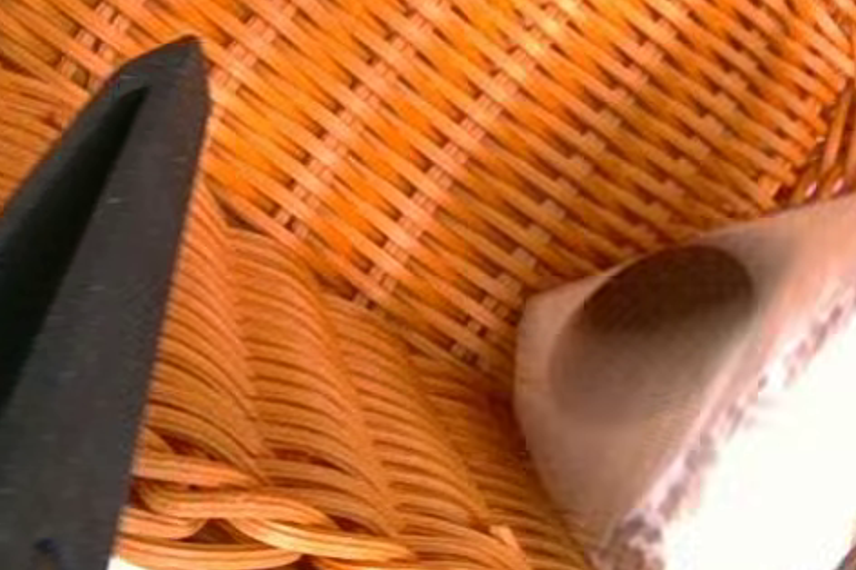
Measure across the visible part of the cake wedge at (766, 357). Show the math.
Actual size ≈ 6.2 cm
Edges: (720, 230), (843, 566)
Size in the image = √((843 − 720)² + (566 − 230)²) = 358 px
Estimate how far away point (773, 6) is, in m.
0.267
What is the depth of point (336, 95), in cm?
22.1
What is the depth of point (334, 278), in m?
0.222
